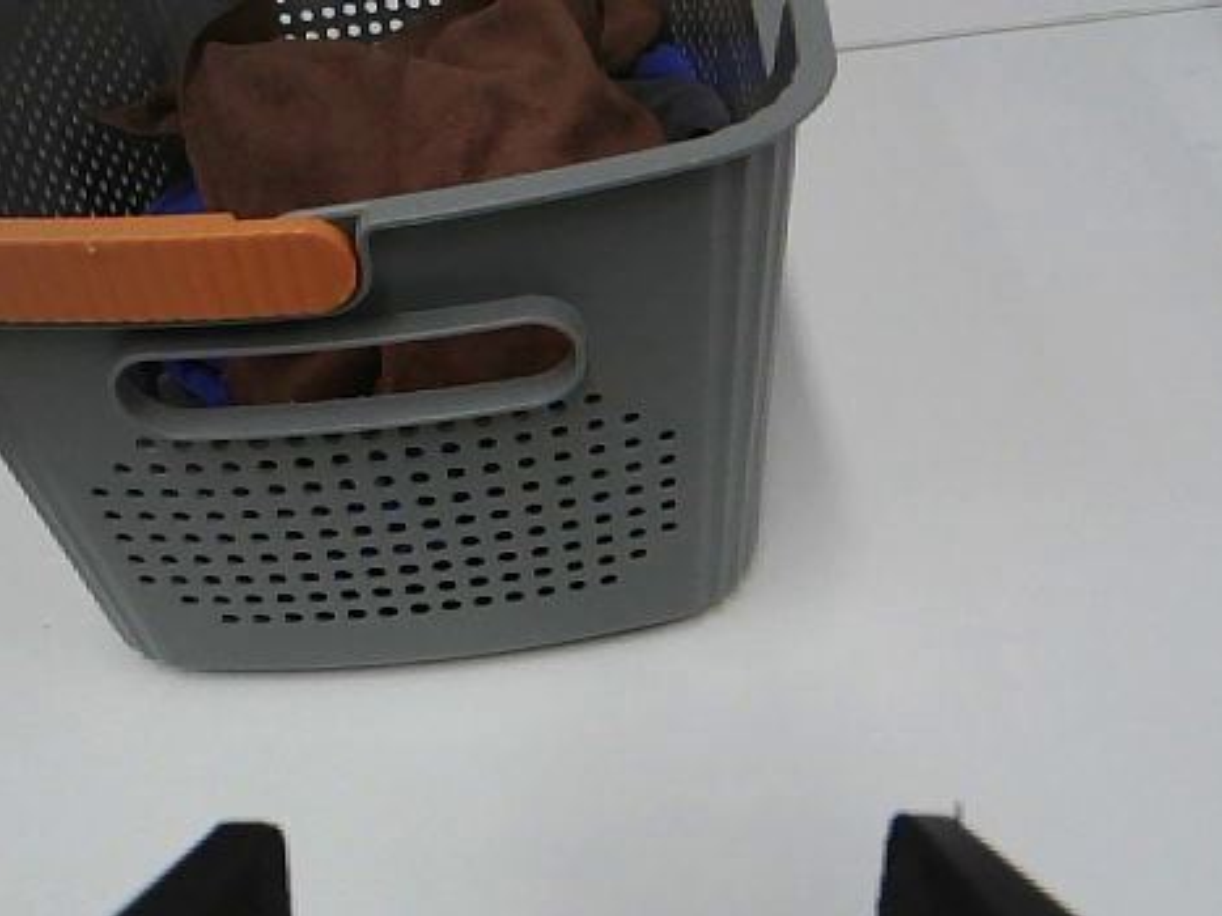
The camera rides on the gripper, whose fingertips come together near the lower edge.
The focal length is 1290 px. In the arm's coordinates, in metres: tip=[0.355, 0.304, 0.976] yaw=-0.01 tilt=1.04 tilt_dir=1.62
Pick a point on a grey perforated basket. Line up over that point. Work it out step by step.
Grey perforated basket: at (430, 524)
Going straight down, the gripper lands: below the image
Error right in the image ≈ -0.057 m
Error up in the image ≈ 0.200 m
Image right, in the arm's axes = (cos(yaw), sin(yaw)) = (cos(-0.01), sin(-0.01)) = (1.000, -0.010)
Image up, in the arm's axes = (-sin(yaw), cos(yaw)) = (0.010, 1.000)
Move = error right × image right + error up × image up = -0.057 × (1.000, -0.010) + 0.200 × (0.010, 1.000) = (-0.055, 0.201) m
Target = tip + move = (0.355, 0.304) + (-0.055, 0.201) = (0.300, 0.505) m
Length of the move = √((-0.055)² + 0.201²) = 0.208 m
Lined up before moving (within 0.02 m)? 0.208 ≥ 0.02, so no
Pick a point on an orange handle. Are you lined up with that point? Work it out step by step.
Orange handle: at (64, 263)
Going straight down, the gripper lands: below the image
Error right in the image ≈ -0.122 m
Error up in the image ≈ 0.188 m
Image right, in the arm's axes = (cos(yaw), sin(yaw)) = (cos(-0.01), sin(-0.01)) = (1.000, -0.010)
Image up, in the arm's axes = (-sin(yaw), cos(yaw)) = (0.010, 1.000)
Move = error right × image right + error up × image up = -0.122 × (1.000, -0.010) + 0.188 × (0.010, 1.000) = (-0.120, 0.189) m
Target = tip + move = (0.355, 0.304) + (-0.120, 0.189) = (0.235, 0.493) m
Length of the move = √((-0.120)² + 0.189²) = 0.224 m
Lined up (within 0.02 m)? 0.224 ≥ 0.02, so no
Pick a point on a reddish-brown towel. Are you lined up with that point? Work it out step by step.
Reddish-brown towel: at (414, 108)
Going straight down, the gripper lands: below the image
Error right in the image ≈ -0.060 m
Error up in the image ≈ 0.322 m
Image right, in the arm's axes = (cos(yaw), sin(yaw)) = (cos(-0.01), sin(-0.01)) = (1.000, -0.010)
Image up, in the arm's axes = (-sin(yaw), cos(yaw)) = (0.010, 1.000)
Move = error right × image right + error up × image up = -0.060 × (1.000, -0.010) + 0.322 × (0.010, 1.000) = (-0.057, 0.323) m
Target = tip + move = (0.355, 0.304) + (-0.057, 0.323) = (0.298, 0.627) m
Length of the move = √((-0.057)² + 0.323²) = 0.328 m
Lined up (within 0.02 m)? 0.328 ≥ 0.02, so no
